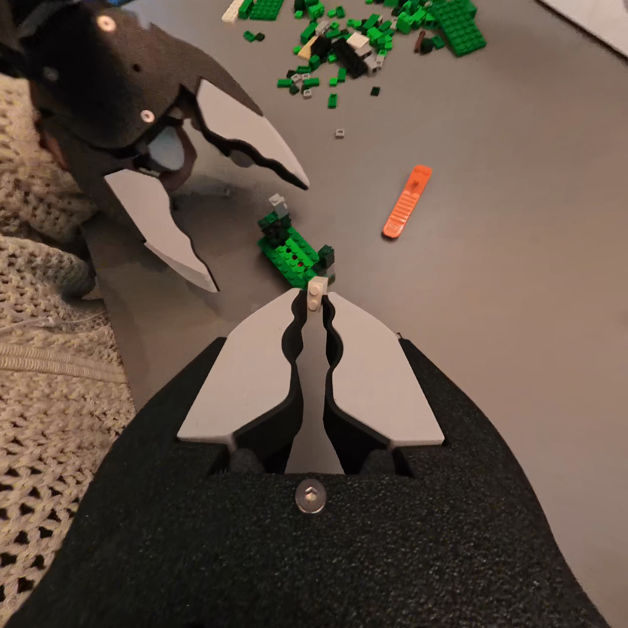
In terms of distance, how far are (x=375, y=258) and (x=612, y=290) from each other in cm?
17.7

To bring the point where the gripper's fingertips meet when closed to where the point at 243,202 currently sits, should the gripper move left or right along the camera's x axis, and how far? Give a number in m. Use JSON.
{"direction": "left", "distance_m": 0.067}

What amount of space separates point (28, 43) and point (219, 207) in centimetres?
13.6

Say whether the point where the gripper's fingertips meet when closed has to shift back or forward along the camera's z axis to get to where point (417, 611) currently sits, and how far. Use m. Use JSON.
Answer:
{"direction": "back", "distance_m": 0.106}

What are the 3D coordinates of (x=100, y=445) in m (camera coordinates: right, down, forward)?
(-0.139, 0.085, 0.171)

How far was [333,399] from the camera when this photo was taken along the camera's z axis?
72 mm

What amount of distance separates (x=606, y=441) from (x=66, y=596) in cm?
27.0

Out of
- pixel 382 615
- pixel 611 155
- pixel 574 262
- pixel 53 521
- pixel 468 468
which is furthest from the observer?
pixel 611 155

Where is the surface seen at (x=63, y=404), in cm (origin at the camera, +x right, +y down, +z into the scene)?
(-15.5, 5.6, 16.3)

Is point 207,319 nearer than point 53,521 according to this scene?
No

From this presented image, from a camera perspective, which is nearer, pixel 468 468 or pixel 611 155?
pixel 468 468

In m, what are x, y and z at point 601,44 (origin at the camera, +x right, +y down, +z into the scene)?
(0.287, -0.269, 0.263)

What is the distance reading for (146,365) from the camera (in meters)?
0.216

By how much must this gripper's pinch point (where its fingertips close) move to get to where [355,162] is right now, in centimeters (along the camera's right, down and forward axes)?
(4.0, -13.6, 10.9)

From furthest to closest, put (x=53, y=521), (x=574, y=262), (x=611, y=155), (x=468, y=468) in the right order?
1. (x=611, y=155)
2. (x=574, y=262)
3. (x=53, y=521)
4. (x=468, y=468)

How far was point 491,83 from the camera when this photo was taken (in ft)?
0.861

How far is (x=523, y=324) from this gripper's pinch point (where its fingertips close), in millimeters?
168

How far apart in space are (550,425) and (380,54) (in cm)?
37.9

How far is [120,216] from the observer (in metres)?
0.162

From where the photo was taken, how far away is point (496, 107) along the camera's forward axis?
0.833 ft

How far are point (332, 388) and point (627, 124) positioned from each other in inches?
14.65

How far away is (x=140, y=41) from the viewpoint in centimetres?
14.7

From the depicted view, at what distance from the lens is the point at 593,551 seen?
0.522ft

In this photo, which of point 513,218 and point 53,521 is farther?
point 513,218

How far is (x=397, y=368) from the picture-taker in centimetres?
8.3

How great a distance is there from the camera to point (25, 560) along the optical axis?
119 mm

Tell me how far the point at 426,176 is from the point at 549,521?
0.262 m
